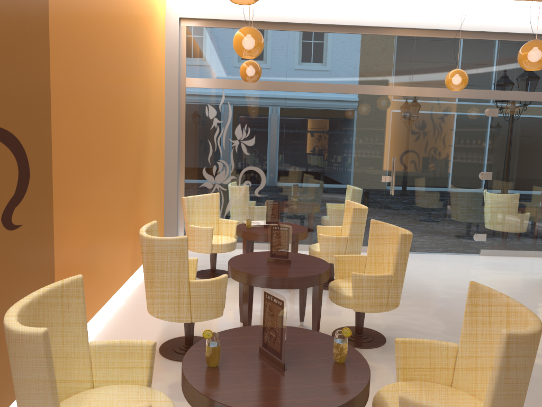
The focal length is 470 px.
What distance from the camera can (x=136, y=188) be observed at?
5.57m

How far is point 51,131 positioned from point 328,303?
10.6ft

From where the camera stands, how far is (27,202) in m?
2.90

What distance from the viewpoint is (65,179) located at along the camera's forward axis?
348cm

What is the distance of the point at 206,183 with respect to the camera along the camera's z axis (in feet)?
24.2

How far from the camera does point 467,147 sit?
745cm

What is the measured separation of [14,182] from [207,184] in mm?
4689

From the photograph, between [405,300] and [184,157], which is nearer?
[405,300]

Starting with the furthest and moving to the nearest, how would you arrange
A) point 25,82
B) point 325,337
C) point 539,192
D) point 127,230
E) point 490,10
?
point 539,192
point 490,10
point 127,230
point 25,82
point 325,337

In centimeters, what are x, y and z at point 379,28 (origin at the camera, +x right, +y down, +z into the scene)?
(165, -266, 716)

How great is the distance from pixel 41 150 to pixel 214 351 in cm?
188

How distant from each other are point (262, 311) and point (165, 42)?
5.80 m

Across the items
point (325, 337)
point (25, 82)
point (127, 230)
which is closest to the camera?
point (325, 337)

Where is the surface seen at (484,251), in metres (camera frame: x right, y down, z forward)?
(3.49, 0.78, 7.66)

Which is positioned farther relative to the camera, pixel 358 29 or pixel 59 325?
pixel 358 29

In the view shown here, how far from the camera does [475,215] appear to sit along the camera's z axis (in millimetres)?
7592

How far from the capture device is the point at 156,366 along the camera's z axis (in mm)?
3518

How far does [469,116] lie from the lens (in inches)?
291

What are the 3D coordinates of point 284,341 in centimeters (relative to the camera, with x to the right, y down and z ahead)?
(6, 62, 210)

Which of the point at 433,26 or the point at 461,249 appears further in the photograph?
the point at 461,249

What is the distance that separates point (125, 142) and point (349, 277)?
273 cm

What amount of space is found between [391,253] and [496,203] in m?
4.20

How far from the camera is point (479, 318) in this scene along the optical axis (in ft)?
7.82
